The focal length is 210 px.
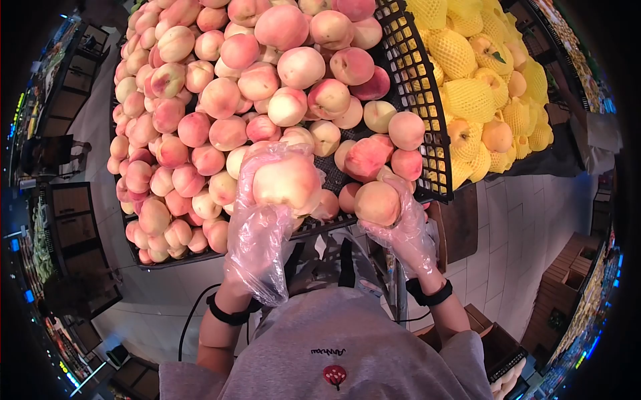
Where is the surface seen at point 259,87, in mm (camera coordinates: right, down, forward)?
(-89, -180, 281)

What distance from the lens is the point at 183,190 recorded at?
35.5 centimetres

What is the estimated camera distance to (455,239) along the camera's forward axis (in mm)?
1124

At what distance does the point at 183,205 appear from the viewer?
38.0 cm

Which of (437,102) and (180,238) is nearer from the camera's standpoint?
(437,102)

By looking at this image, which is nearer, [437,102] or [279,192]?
[279,192]

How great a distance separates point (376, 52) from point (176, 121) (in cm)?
41.9

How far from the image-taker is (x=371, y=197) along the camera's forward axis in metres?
0.285

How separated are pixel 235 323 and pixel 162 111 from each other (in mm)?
384

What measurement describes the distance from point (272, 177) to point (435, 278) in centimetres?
30.4

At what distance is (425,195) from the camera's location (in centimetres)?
39.1

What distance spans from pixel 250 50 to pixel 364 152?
0.242 metres

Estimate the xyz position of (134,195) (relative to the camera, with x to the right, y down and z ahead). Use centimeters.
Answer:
(-42.0, -1.3, 33.8)

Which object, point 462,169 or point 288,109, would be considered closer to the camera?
point 288,109

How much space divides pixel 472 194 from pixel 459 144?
1.164 metres

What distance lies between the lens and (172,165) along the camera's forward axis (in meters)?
0.313

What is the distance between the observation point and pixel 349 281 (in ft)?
1.303

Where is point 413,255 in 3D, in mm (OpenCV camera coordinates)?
(152, 85, 285)

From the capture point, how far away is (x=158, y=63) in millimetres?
257

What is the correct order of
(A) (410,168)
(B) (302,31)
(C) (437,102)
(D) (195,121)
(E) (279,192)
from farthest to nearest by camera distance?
(A) (410,168) > (D) (195,121) > (C) (437,102) > (B) (302,31) > (E) (279,192)

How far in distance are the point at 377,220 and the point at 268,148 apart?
0.186m

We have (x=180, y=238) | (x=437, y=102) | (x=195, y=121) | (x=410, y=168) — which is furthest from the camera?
(x=180, y=238)

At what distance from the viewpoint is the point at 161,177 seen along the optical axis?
347mm
